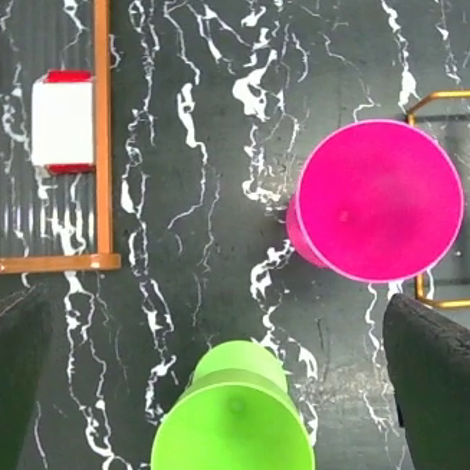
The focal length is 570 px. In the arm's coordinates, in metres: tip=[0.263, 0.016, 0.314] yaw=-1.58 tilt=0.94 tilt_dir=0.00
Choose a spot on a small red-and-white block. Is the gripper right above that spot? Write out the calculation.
Small red-and-white block: at (63, 92)
Going straight down, the gripper lands at: (227, 280)
Gap right in the picture ~ -0.128 m
Gap up in the picture ~ 0.147 m
Picture right, in the arm's axes = (cos(yaw), sin(yaw)) = (cos(-1.58), sin(-1.58)) = (-0.009, -1.000)
Picture up, in the arm's axes = (-sin(yaw), cos(yaw)) = (1.000, -0.009)
Move = gap right * picture right + gap up * picture up = -0.128 * (-0.009, -1.000) + 0.147 * (1.000, -0.009) = (0.148, 0.127) m
Goal = tip + move = (0.263, 0.016) + (0.148, 0.127) = (0.411, 0.143) m
Distance to move = sqrt(0.148**2 + 0.127**2) = 0.195 m
Lined up (within 0.02 m)? 0.195 >= 0.02, so no
